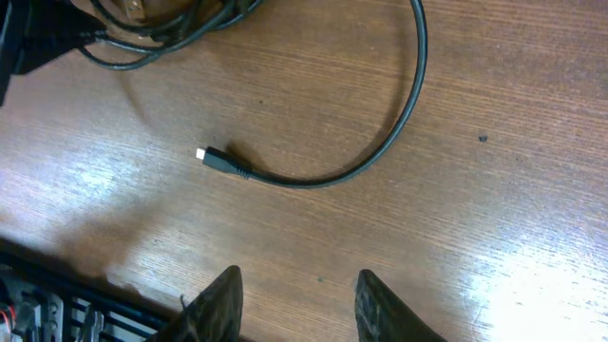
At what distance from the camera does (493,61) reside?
19.5 cm

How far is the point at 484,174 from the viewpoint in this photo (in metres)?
0.206

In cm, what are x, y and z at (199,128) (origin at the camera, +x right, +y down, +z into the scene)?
(-8.5, -3.5, 25.7)

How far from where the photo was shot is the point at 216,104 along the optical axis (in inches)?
9.84

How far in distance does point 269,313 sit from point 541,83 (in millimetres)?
264

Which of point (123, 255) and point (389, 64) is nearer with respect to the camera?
point (389, 64)

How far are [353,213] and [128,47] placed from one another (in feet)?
0.757

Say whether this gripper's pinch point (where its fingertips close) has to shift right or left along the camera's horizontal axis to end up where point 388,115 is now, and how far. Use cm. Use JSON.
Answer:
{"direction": "right", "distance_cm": 6.1}

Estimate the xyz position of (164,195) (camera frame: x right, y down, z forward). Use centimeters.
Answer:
(-12.3, 2.2, 27.7)

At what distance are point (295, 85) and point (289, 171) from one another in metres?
0.066

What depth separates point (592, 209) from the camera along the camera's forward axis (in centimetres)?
19.3

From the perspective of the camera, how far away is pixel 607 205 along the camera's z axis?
7.50 inches

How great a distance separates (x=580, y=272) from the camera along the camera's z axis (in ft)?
0.656

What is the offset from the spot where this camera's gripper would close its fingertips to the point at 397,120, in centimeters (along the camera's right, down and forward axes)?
(6.7, -7.0, 11.9)

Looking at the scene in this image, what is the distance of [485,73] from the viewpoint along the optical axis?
0.197 metres

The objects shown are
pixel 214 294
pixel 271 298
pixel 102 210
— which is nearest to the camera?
pixel 214 294

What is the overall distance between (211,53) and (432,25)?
6.44 inches

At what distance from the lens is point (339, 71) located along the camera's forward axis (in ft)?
0.724

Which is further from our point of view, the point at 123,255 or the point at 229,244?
the point at 123,255

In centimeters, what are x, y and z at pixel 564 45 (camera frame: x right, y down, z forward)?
(15.9, -7.5, 18.4)

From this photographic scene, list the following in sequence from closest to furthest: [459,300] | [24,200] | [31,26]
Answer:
1. [31,26]
2. [459,300]
3. [24,200]

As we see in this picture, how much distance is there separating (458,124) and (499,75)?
38 millimetres

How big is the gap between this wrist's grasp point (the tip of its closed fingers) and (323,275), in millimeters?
162

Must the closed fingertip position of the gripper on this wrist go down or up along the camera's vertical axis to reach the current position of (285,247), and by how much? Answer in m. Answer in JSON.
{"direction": "down", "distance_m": 0.028}

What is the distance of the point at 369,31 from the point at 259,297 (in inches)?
9.01

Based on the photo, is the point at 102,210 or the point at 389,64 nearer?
the point at 389,64

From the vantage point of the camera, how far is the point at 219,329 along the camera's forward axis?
0.231 ft
